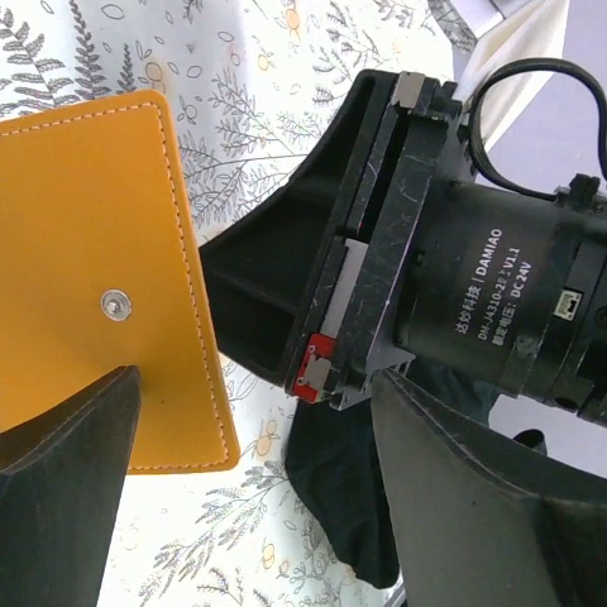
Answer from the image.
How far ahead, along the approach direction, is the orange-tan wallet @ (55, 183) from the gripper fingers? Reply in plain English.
3.3 centimetres more.
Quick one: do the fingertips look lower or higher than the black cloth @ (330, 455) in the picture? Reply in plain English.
In the picture, the fingertips appear higher than the black cloth @ (330, 455).
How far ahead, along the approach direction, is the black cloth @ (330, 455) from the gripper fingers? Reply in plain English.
5.1 centimetres more.
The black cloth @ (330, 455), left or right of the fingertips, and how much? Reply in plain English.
For the black cloth @ (330, 455): 3.9 centimetres right.
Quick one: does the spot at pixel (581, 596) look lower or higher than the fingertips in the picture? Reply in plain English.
In the picture, the spot at pixel (581, 596) appears lower than the fingertips.
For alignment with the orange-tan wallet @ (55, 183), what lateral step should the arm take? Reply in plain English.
Roughly 5.2 centimetres left for the orange-tan wallet @ (55, 183).
